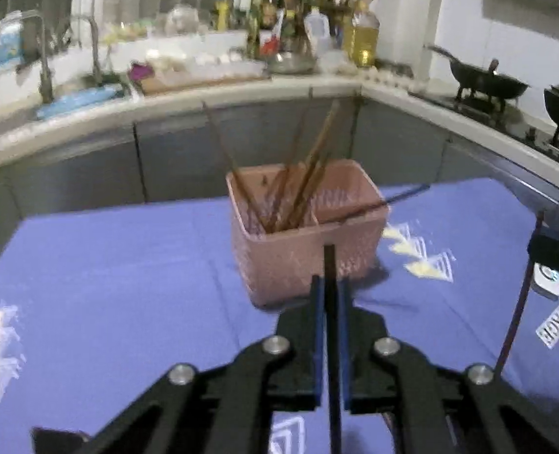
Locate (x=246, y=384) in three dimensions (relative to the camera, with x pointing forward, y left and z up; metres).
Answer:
(0.062, 0.009, -0.036)

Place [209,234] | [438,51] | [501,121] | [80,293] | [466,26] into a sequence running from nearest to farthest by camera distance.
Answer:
[80,293]
[209,234]
[438,51]
[501,121]
[466,26]

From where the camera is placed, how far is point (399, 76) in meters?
1.004

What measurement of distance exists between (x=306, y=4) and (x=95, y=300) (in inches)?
50.16

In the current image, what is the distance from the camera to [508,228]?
1.525 ft

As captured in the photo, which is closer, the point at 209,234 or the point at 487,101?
the point at 209,234

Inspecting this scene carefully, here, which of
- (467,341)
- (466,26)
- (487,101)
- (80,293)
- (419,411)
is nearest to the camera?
(419,411)

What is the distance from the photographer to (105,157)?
637 mm

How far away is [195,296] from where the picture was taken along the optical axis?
1.085 feet

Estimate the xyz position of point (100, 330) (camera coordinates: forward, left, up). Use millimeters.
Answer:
(279, 202, -113)

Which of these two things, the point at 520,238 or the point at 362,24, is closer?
the point at 520,238

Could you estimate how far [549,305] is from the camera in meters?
0.316

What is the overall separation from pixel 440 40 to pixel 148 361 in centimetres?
152.7

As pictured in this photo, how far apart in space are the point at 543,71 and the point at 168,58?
1434 mm

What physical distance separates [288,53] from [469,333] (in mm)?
1154

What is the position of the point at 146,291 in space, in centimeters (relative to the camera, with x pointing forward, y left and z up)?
(33.0, 16.0, -7.6)

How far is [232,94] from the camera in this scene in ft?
2.419

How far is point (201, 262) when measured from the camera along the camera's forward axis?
37.4 cm

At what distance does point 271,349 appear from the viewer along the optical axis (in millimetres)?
73

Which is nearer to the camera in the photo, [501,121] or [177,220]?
[177,220]

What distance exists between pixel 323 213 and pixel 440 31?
130.4 centimetres

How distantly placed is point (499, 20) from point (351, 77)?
71.5 cm

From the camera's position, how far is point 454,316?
314mm
